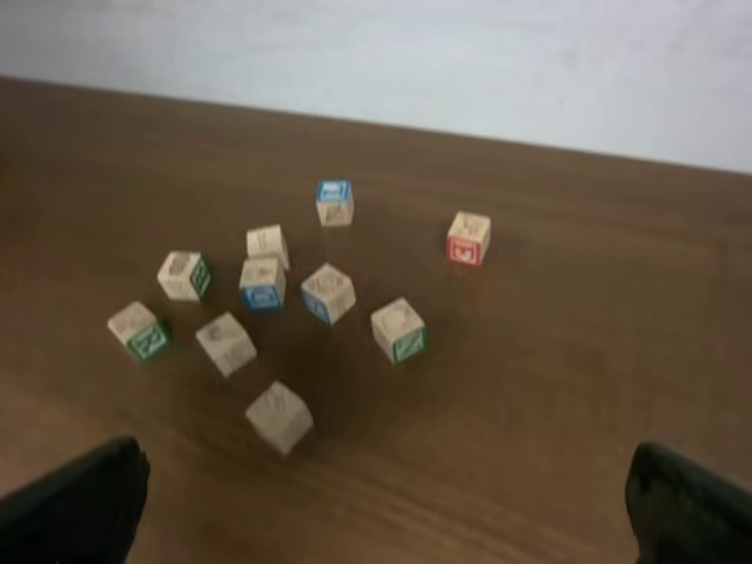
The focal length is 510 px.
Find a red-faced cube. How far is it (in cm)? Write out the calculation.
Pixel: (470, 227)
Endpoints: (464, 261), (472, 214)
Size in pixels = sqrt((472 - 464)^2 + (261 - 214)^2) = 48 px
Real size ≈ 4.2 cm
Distance from the camera = focal length * real size / size in pixels = 510 * 4.2 / 48 = 44.6 cm
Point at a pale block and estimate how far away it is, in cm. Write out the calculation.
Pixel: (279, 415)
Endpoints: (259, 396), (300, 437)
Size in pixels = sqrt((300 - 259)^2 + (437 - 396)^2) = 58 px
Real size ≈ 4.0 cm
Distance from the camera = focal length * real size / size in pixels = 510 * 4.0 / 58 = 35.2 cm
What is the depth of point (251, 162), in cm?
58.9
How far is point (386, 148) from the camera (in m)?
0.584
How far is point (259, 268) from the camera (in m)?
0.428
